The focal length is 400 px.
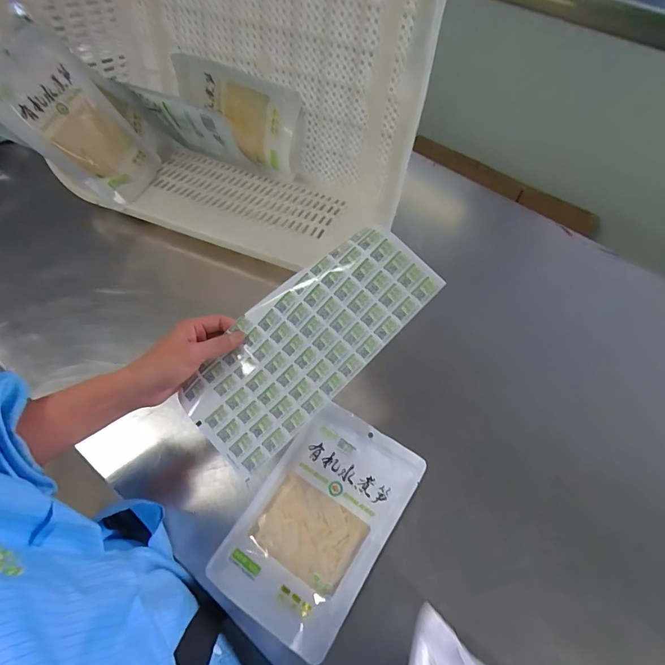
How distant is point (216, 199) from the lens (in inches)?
29.73

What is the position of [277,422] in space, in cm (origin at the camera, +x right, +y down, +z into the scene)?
(-5.9, 9.7, 43.2)

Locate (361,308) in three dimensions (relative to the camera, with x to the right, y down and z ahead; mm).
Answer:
(31, -26, 434)

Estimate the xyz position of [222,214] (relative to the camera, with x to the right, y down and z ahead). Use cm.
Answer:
(-19.8, -21.4, 72.8)

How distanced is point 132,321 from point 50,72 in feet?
1.331

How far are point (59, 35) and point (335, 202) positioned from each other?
515 millimetres

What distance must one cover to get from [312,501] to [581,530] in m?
0.346

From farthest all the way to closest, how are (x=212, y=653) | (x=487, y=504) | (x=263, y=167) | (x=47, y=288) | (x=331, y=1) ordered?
(x=263, y=167) → (x=47, y=288) → (x=331, y=1) → (x=487, y=504) → (x=212, y=653)

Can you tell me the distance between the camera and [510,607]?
0.477 meters

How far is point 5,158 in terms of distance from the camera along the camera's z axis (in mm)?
844

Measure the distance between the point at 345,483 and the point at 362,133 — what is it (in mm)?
575

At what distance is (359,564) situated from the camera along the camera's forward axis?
1.539 feet

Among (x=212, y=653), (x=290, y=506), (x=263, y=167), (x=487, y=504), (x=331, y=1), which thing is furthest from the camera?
(x=263, y=167)

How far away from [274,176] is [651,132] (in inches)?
43.28

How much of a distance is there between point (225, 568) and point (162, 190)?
2.114ft

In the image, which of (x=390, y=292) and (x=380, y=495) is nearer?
(x=390, y=292)

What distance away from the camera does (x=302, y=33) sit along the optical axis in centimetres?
64.6

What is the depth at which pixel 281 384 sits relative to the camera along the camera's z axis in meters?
0.445

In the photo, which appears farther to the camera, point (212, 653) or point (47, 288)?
point (47, 288)

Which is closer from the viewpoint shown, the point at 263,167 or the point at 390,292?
the point at 390,292

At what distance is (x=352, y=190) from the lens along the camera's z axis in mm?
771

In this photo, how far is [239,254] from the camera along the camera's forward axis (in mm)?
701

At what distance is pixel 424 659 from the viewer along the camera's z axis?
36.4cm
